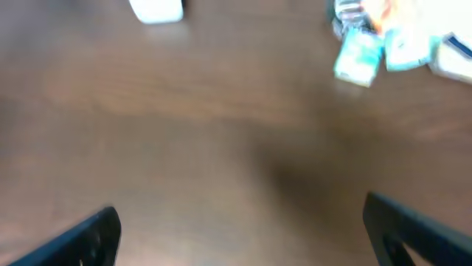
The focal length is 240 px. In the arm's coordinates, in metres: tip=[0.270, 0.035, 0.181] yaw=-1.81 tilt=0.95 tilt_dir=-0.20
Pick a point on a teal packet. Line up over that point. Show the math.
Teal packet: pixel (358, 62)
Spot straight below the gripper: (243, 251)
Error right in the picture ~ 0.165 m
Error up in the picture ~ 0.234 m
Picture right, in the arm's axes = (cos(yaw), sin(yaw)) = (cos(-1.81), sin(-1.81)) = (-0.237, -0.972)
Picture up, in the arm's axes = (-sin(yaw), cos(yaw)) = (0.972, -0.237)
Move = error right * picture right + error up * picture up = 0.165 * (-0.237, -0.972) + 0.234 * (0.972, -0.237) = (0.188, -0.216) m
Goal = tip + move = (0.270, 0.035) + (0.188, -0.216) = (0.458, -0.181) m
Length of the move = sqrt(0.188**2 + (-0.216)**2) = 0.286 m
Lined up before the move (within 0.02 m)? 0.286 >= 0.02, so no
